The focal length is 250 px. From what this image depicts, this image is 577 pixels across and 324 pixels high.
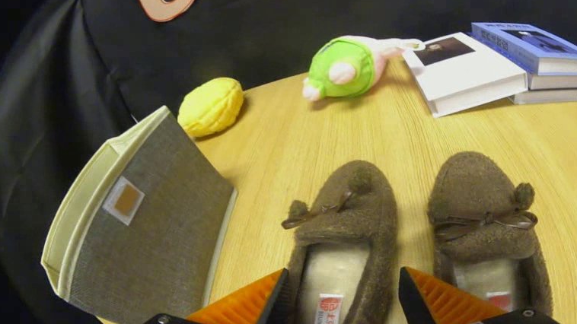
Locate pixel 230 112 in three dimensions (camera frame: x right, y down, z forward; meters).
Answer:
(-0.135, -0.128, 0.548)

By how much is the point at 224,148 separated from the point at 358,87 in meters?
0.294

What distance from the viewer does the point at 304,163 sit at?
35.4cm

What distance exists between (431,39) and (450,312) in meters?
0.739

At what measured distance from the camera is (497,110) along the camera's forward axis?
0.259 meters

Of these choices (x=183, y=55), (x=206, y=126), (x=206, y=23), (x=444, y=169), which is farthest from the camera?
(x=183, y=55)

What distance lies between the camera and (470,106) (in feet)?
0.901

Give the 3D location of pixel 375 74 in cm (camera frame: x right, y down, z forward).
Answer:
(13.9, -17.2, 37.8)

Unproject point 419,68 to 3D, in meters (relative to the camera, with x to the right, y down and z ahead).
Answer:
(0.219, -0.194, 0.364)

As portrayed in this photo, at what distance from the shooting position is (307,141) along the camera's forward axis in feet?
1.293

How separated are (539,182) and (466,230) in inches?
6.23

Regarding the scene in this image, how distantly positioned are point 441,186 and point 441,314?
0.123 meters

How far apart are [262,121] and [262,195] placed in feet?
0.787

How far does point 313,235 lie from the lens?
0.526 ft

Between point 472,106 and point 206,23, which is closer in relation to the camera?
point 472,106

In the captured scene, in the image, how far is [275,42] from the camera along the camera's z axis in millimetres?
679

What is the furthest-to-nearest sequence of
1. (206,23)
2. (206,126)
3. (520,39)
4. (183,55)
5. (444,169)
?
(183,55)
(206,23)
(206,126)
(520,39)
(444,169)

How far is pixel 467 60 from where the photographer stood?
301mm

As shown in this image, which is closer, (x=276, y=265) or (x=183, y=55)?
(x=276, y=265)

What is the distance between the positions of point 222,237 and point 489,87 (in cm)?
43.2

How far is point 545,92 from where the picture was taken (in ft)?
0.675

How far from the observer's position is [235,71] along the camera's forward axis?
784 millimetres

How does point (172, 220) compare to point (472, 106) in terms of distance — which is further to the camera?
point (472, 106)
